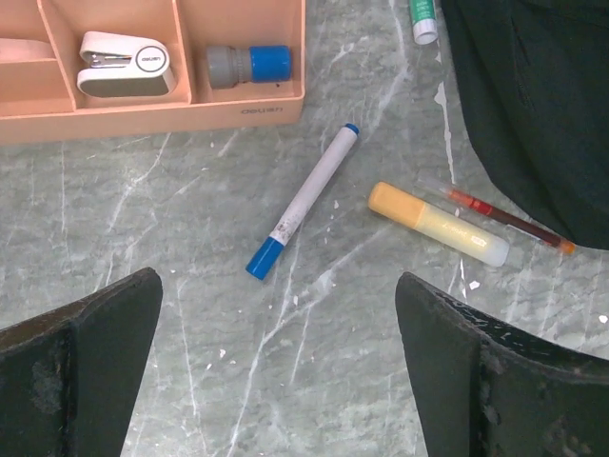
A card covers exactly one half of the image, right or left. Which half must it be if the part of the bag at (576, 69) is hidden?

right

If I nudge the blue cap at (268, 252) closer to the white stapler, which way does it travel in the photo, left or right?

left

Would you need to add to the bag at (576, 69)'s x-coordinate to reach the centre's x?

no

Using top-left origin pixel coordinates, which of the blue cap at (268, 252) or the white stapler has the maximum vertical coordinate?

the blue cap

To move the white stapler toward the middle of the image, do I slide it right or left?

right

